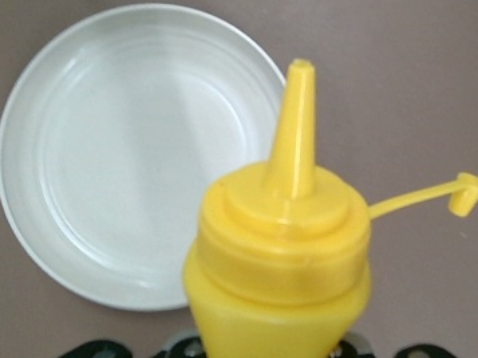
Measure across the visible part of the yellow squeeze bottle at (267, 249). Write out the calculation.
Real size ≈ 3.9 cm
Edge pixels: (202, 205), (360, 313)
Size in pixels = √((360 − 202)² + (313 − 205)²) = 191 px
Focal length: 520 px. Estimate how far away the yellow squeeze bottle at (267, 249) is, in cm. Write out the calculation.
Distance = focal length × real size ÷ size in pixels = 520 × 3.9 ÷ 191 = 10.6 cm
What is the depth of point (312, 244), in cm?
10.0
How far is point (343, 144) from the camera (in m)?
0.373
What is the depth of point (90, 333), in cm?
35.0
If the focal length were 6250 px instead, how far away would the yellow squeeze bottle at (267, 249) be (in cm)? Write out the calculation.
Distance = focal length × real size ÷ size in pixels = 6250 × 3.9 ÷ 191 = 127.6 cm
